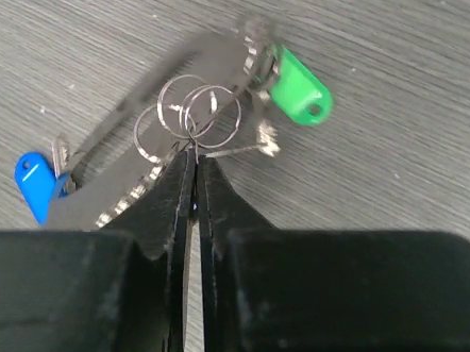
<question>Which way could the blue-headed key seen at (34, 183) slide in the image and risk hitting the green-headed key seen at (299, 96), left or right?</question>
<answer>Right.</answer>
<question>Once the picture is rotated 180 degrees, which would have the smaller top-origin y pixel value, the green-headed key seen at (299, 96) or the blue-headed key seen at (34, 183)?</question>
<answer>The blue-headed key.</answer>
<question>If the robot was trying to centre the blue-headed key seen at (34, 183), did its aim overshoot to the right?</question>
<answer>Yes.</answer>
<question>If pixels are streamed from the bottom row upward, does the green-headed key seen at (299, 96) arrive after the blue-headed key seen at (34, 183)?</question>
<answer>Yes.</answer>
